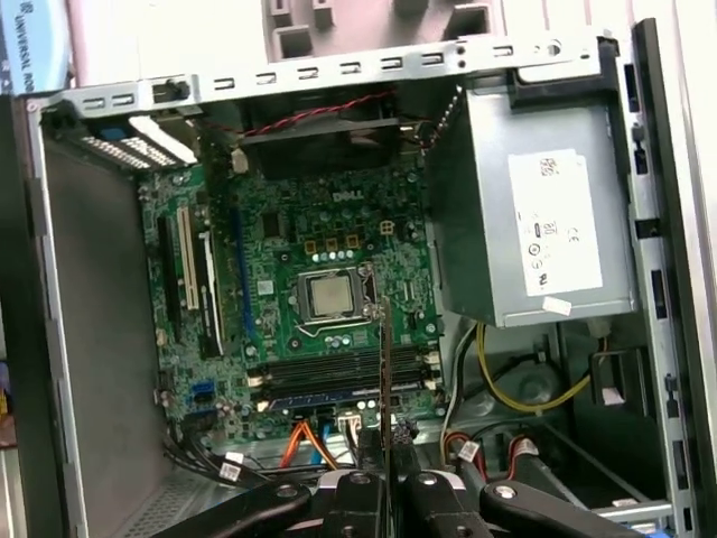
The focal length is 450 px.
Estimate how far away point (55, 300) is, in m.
0.23
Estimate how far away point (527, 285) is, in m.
0.24
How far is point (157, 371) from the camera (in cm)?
37.5
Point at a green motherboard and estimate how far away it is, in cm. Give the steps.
Pixel: (272, 274)
Edge pixels: (154, 307), (431, 278)
Apparent size = √((431 - 154)² + (307 - 278)²) = 279 px
True size ≈ 24.1 cm
Depth = focal length × true size / apparent size = 450 × 24.1 / 279 = 38.9 cm
